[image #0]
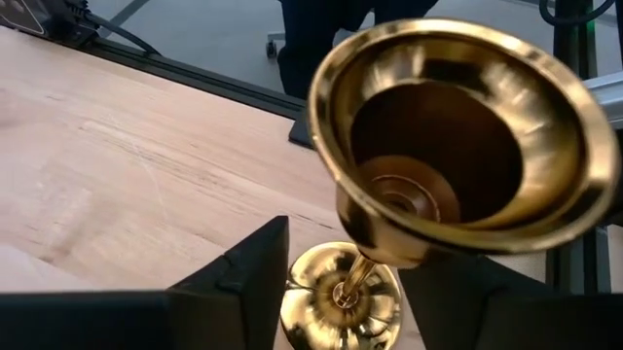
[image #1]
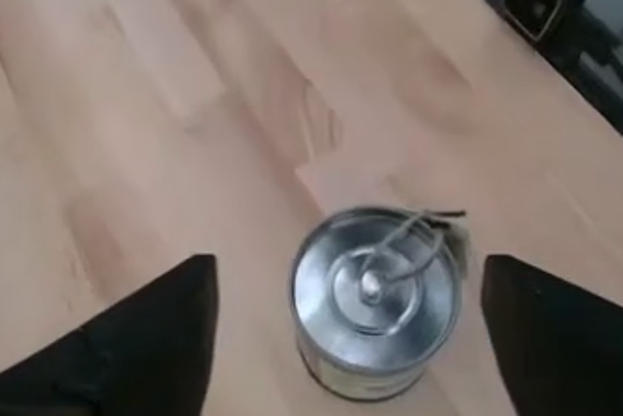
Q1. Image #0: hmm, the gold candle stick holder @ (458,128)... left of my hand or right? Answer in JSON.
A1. {"result": "right"}

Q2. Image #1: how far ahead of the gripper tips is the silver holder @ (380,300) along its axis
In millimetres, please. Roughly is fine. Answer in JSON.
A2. {"result_mm": 131}

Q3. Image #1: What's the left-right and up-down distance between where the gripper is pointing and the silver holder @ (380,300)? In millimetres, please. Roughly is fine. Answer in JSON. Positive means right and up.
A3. {"right_mm": 24, "up_mm": -82}

